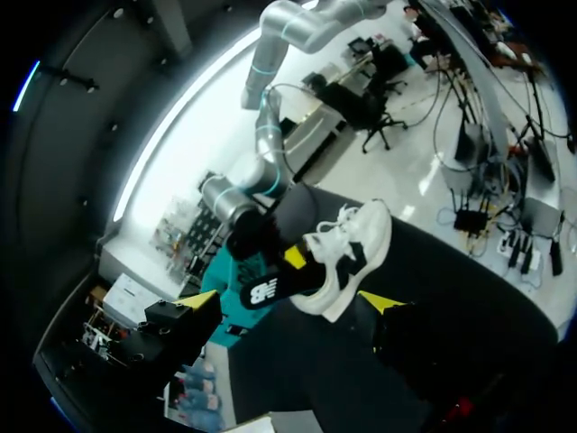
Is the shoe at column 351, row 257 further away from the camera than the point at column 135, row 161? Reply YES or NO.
NO
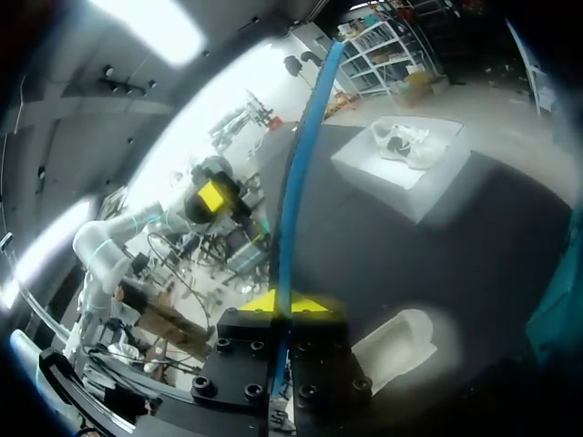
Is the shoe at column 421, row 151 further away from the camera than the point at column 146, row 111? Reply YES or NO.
NO
